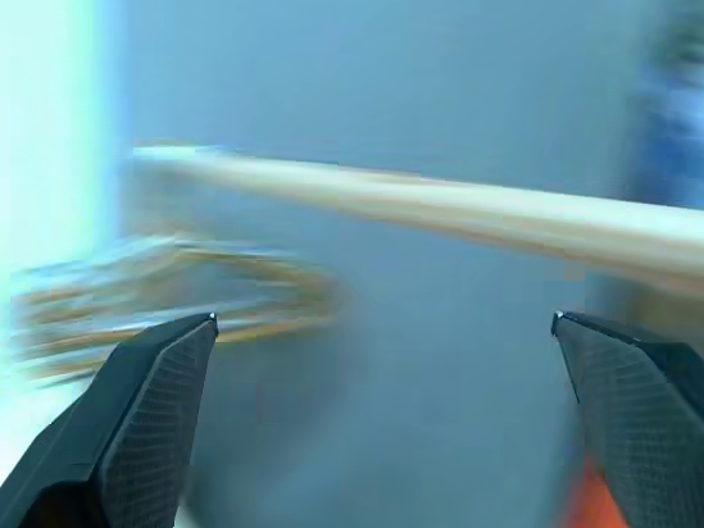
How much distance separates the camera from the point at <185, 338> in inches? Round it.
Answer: 3
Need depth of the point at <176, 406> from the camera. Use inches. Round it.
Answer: 3
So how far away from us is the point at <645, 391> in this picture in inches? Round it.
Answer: 3
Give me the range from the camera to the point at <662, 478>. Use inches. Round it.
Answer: 3
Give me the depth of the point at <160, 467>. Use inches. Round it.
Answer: 3
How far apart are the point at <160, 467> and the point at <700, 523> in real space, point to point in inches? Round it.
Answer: 3
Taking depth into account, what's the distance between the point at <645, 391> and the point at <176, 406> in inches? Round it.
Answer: 3
